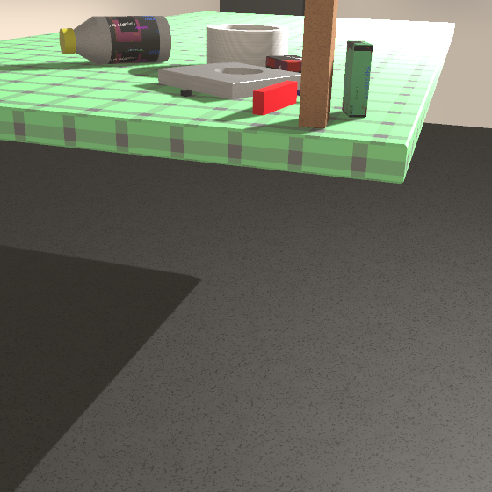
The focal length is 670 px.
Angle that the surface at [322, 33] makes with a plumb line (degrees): 0
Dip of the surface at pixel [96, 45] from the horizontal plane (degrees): 85
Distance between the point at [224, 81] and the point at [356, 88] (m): 0.14
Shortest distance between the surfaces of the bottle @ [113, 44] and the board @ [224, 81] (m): 0.11
